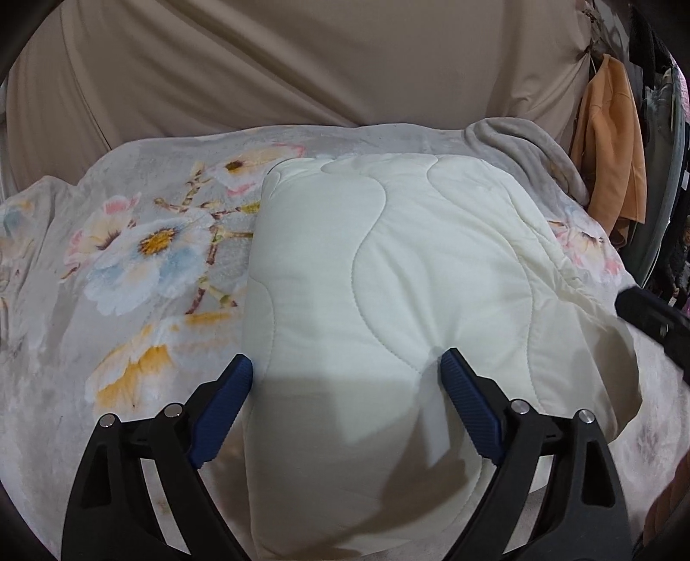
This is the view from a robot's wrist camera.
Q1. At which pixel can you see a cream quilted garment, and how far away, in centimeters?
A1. (388, 276), 12.6 centimetres

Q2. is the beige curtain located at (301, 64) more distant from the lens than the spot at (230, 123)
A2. no

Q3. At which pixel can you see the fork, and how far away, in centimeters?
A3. not in this picture

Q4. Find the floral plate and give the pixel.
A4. floral plate not found

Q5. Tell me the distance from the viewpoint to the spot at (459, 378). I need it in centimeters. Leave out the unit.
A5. 8.9

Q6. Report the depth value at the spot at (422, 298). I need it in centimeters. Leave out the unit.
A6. 12.1

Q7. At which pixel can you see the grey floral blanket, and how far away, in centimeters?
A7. (142, 242), 30.9 centimetres

